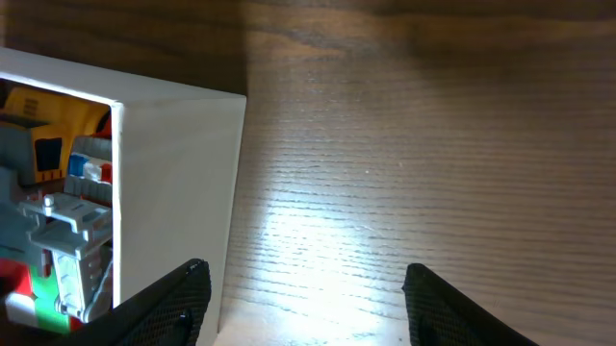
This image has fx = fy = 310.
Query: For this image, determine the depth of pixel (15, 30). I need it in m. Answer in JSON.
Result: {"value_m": 0.215}
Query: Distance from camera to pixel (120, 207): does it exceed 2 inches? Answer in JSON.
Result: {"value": true}
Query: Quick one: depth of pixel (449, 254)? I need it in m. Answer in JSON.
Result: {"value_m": 0.189}
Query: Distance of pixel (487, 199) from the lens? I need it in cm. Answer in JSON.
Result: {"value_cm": 17.7}
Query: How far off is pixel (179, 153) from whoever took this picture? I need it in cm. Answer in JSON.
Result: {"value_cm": 13.3}
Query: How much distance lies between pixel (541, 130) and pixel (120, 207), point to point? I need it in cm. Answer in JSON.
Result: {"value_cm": 19.9}
